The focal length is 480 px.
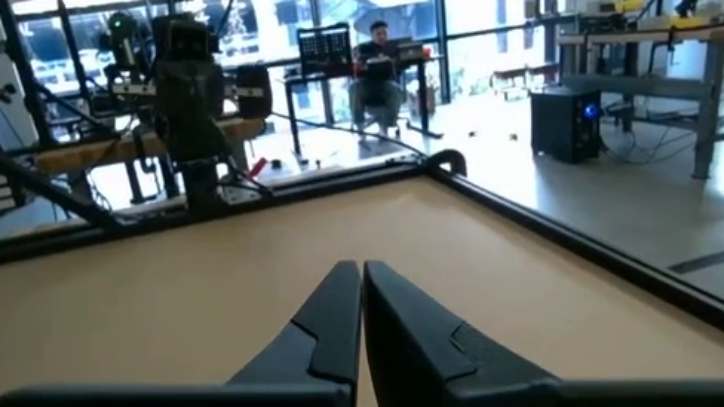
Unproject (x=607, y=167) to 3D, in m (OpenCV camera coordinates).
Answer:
(1.687, -0.250, 3.448)

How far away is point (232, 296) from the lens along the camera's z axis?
50.5cm

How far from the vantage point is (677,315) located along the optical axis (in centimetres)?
40.5

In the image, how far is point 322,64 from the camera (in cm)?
396.5

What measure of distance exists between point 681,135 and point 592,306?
4.114 metres

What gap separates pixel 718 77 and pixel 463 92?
78.54 inches

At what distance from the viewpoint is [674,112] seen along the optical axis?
366.5 cm

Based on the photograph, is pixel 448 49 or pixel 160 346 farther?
pixel 448 49

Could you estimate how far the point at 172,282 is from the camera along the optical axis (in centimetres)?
54.9

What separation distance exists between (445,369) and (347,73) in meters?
4.101

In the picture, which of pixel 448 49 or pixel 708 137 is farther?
pixel 448 49

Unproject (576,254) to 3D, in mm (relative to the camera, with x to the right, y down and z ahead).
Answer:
(221, 53, 516)

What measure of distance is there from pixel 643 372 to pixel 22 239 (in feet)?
2.597

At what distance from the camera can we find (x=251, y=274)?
1.801 feet

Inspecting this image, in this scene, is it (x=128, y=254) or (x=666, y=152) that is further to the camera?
(x=666, y=152)

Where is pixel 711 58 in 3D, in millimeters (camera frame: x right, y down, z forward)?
(2111, -877, 3066)

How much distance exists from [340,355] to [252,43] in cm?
437.3

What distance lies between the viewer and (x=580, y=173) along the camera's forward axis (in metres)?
3.408

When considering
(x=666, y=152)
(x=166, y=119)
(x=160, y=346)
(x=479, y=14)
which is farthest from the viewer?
(x=479, y=14)

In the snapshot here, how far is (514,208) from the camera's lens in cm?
61.7

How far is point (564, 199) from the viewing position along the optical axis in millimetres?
2972

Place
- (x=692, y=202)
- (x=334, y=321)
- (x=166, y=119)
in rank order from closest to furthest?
(x=334, y=321), (x=166, y=119), (x=692, y=202)

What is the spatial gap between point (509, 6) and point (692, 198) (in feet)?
8.333
